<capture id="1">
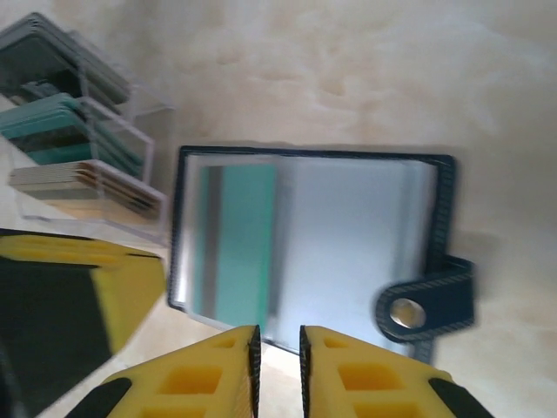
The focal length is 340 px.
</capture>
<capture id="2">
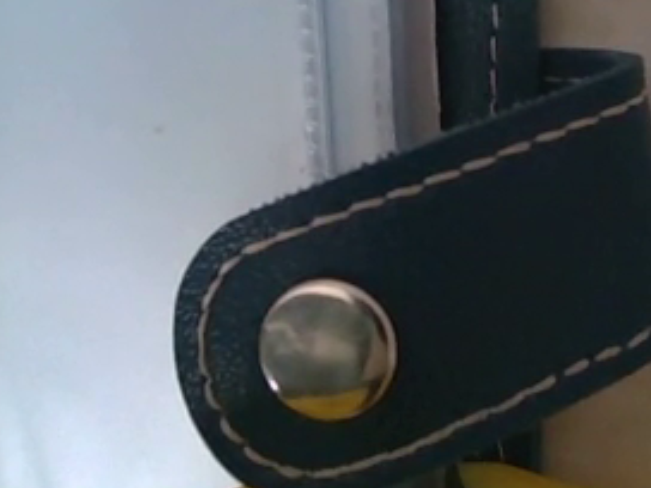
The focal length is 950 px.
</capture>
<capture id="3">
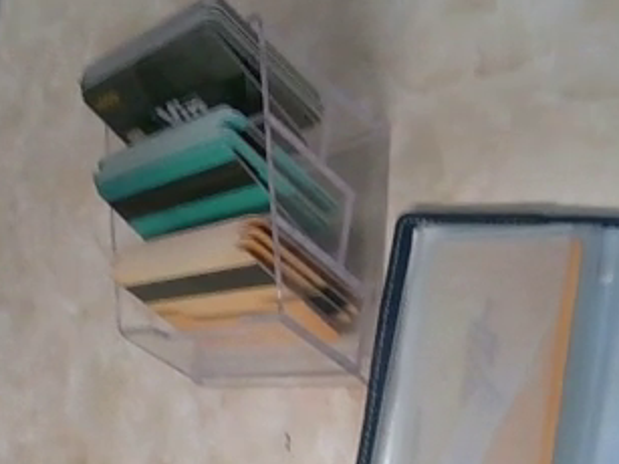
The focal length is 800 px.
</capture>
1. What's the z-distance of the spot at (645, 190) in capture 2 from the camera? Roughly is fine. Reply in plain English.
Depth: 67mm.
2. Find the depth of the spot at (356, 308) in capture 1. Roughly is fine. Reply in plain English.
I'd estimate 152mm.
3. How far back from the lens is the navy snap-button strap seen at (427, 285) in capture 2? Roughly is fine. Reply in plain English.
Roughly 64mm.
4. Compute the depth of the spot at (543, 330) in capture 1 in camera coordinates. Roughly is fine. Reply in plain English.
Roughly 124mm.
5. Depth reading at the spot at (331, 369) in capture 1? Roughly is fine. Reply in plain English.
Depth: 67mm.
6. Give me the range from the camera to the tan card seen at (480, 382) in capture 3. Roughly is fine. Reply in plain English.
The camera is 239mm from the tan card seen at (480, 382) in capture 3.
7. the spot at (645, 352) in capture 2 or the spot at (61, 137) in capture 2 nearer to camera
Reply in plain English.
The spot at (645, 352) in capture 2 sits closer.
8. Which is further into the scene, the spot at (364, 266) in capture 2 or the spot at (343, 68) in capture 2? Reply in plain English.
The spot at (343, 68) in capture 2, it's more distant.
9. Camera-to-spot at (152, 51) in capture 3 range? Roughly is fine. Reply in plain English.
283mm from the camera.
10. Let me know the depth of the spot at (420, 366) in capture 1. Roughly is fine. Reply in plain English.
I'd say 68mm.
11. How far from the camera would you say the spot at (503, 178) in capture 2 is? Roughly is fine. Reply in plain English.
Around 64mm.
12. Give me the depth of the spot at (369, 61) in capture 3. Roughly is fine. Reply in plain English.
It's roughly 322mm from the lens.
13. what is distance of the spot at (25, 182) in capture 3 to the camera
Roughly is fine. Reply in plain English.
Estimated at 546mm.
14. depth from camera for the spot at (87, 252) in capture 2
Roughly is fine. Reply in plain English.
Depth: 104mm.
